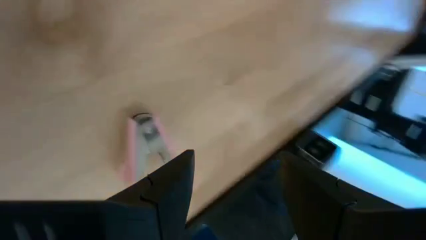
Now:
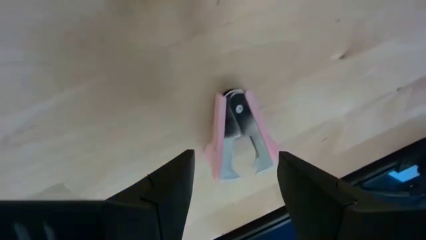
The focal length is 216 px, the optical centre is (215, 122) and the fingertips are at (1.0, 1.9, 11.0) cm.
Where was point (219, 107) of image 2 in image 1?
[130, 128]
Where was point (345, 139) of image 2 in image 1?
[240, 142]
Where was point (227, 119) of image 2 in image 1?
[138, 138]
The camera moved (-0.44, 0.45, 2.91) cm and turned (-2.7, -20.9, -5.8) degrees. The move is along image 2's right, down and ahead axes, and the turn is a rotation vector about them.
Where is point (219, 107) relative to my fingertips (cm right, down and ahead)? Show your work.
Match in image 1: (130, 128)
Lens distortion: small
With the camera's turn undone = (130, 128) rotated by (2.7, 20.9, 5.8) degrees = (213, 113)
Parallax in x = 213 - 219 = -6 px, too small to triangulate
Depth by eye ≈ 12.3 cm
Right of the camera = (x - centre x) × depth / focal length = (219 - 215) × 12.3 / 216 = 0.2 cm
Down from the camera = (y - centre y) × depth / focal length = (107 - 122) × 12.3 / 216 = -0.9 cm
From the fingertips = (right, down, depth) - fingertips = (0.2, -0.9, 12.3) - (1.0, 1.9, 11.0) = (-0.8, -2.8, 1.3) cm
Is that point where the fingertips would close? no
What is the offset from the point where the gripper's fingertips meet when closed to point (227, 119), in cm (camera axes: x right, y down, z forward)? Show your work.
Match in image 1: (138, 138)
Lens distortion: small
With the camera's turn undone = (138, 138) rotated by (2.7, 20.9, 5.8) degrees = (219, 124)
Parallax in x = 219 - 227 = -8 px, too small to triangulate
Depth by eye ≈ 12.6 cm
Right of the camera = (x - centre x) × depth / focal length = (227 - 215) × 12.6 / 216 = 0.7 cm
Down from the camera = (y - centre y) × depth / focal length = (119 - 122) × 12.6 / 216 = -0.2 cm
From the fingertips = (right, down, depth) - fingertips = (0.7, -0.2, 12.6) - (1.0, 1.9, 11.0) = (-0.3, -2.1, 1.6) cm
Is that point where the fingertips would close? no
